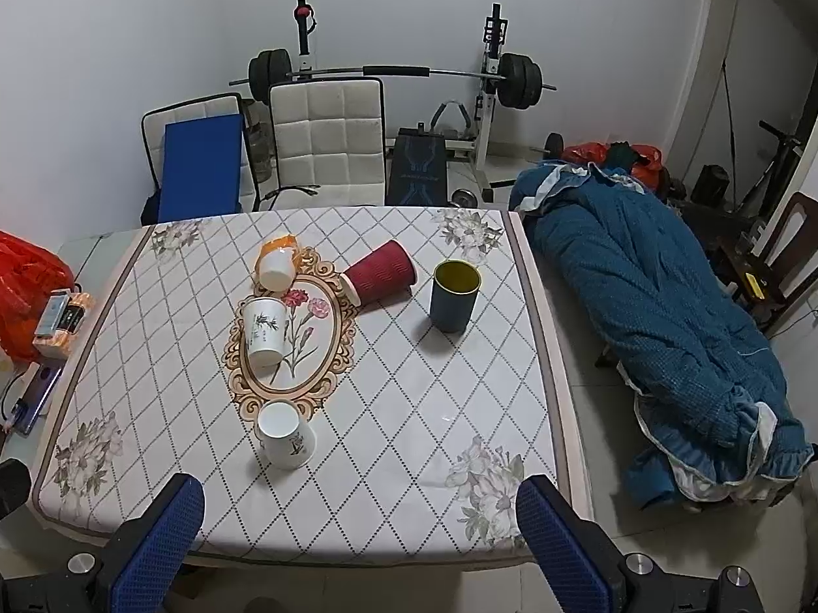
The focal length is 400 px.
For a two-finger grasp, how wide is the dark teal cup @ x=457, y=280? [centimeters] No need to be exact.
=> It measures about 7 centimeters.
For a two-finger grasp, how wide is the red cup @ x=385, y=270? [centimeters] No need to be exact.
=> It measures about 8 centimeters.
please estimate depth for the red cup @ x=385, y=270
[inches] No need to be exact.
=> It's about 26 inches away.
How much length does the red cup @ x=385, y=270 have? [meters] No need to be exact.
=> Estimated 0.12 meters.
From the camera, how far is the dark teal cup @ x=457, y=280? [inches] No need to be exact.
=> Somewhere near 24 inches.
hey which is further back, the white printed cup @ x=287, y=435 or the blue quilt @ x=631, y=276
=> The blue quilt.
